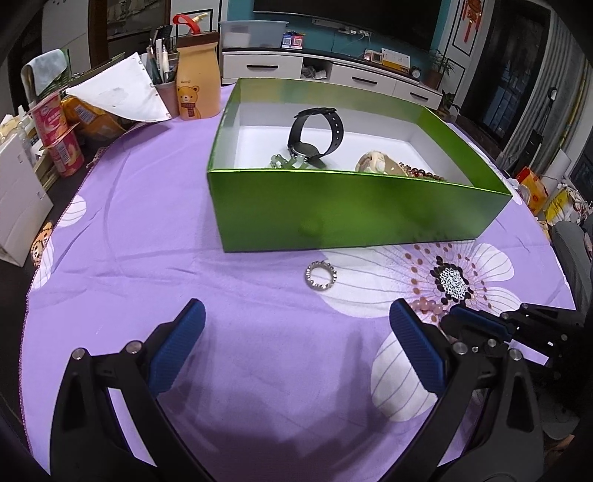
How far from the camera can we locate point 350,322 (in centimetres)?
14.1

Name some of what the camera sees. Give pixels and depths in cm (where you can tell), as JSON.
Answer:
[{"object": "small silver ring", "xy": [321, 274]}, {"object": "bear-print bottle", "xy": [196, 82], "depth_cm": 24.7}, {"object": "green box", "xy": [356, 215], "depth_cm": 14.6}, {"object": "black watch", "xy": [315, 134], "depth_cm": 28.6}, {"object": "white box", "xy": [19, 200]}]

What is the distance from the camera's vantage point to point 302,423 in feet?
0.320

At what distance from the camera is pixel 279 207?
0.430 feet

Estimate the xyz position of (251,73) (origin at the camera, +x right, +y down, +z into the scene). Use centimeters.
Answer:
(-34.3, -122.0, 137.9)

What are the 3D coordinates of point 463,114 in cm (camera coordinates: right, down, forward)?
(212.8, -153.4, 200.1)

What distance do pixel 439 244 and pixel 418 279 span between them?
56mm

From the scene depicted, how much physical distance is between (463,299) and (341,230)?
0.443 ft

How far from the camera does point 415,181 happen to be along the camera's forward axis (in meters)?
0.126

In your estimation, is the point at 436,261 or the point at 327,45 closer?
the point at 436,261

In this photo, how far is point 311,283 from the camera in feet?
0.508

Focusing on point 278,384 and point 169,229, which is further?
point 169,229

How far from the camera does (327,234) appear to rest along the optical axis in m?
0.159

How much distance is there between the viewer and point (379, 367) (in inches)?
4.82

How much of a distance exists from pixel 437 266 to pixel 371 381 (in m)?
0.121

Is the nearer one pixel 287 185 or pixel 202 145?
pixel 287 185

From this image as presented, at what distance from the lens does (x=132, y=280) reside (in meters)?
0.134

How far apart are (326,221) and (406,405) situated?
138mm
